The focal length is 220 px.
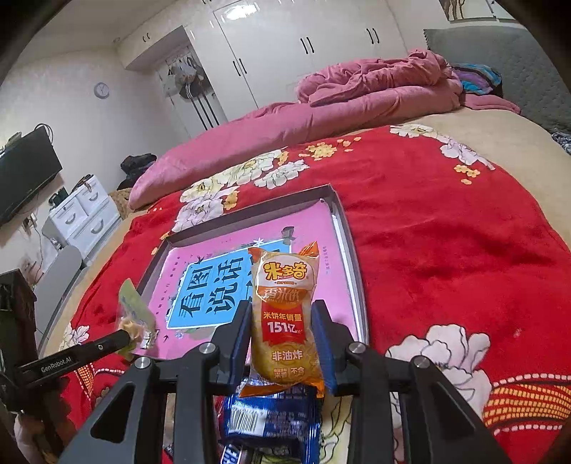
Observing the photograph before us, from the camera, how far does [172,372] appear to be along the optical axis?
0.222 feet

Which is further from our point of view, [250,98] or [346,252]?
[250,98]

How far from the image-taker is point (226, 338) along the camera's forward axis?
8.7 centimetres

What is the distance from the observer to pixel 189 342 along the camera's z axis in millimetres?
213

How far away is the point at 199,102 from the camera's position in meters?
2.542

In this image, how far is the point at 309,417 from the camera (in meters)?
0.115

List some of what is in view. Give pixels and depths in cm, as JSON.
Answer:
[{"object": "barcode", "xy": [247, 420], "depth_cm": 11.3}, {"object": "orange rice-cracker packet", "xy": [283, 317], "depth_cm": 11.1}, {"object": "pink quilt", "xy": [278, 125], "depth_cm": 58.7}]

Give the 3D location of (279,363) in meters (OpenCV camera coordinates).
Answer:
(-0.002, 0.057, 0.100)

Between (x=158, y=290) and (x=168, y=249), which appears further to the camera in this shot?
(x=168, y=249)

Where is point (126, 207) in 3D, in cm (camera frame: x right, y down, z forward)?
(-121.8, -33.1, 137.4)

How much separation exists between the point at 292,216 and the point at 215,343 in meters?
0.247

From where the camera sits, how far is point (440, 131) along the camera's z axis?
16.06 inches

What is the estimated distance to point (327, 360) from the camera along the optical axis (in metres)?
0.077

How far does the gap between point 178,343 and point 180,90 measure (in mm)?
3567

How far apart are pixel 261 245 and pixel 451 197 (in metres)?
0.261

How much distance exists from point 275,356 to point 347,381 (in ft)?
0.149

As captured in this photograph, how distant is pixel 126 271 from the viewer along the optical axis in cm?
38.9

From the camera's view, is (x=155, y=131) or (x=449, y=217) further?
(x=155, y=131)
